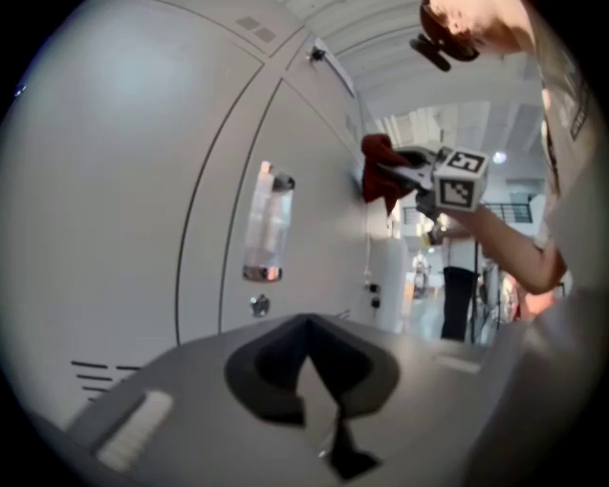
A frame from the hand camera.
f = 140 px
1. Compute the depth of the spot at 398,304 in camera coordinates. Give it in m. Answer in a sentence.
I'd say 0.630 metres.
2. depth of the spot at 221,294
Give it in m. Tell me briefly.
0.097 metres, roughly.
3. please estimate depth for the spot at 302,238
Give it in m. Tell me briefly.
0.163 metres or so.
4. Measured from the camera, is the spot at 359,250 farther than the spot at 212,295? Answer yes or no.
yes
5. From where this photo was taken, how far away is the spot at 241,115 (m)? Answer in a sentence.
I'd estimate 0.100 metres.
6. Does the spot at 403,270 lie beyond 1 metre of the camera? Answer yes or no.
no
